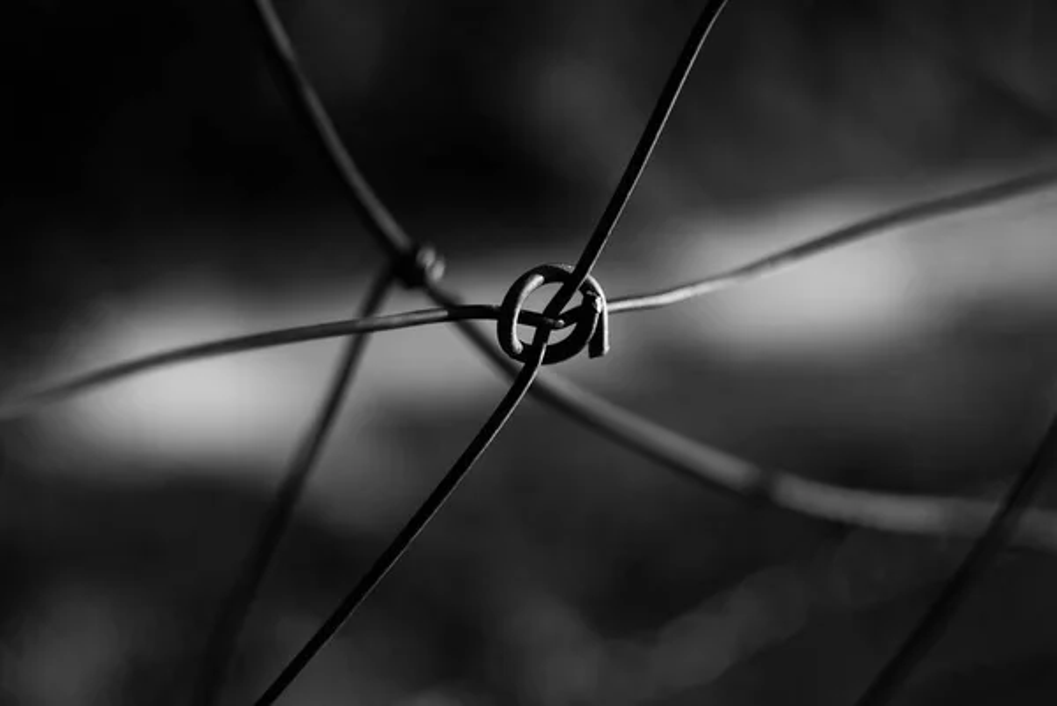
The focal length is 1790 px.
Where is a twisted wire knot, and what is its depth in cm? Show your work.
Location: (580, 317)
Opposite edges: (499, 308), (608, 324)
Size in pixels = sqrt((608 - 499)^2 + (324 - 308)^2) = 110 px
Real size: about 1.4 cm
Depth = focal length * real size / size in pixels = 1790 * 1.4 / 110 = 22.8 cm
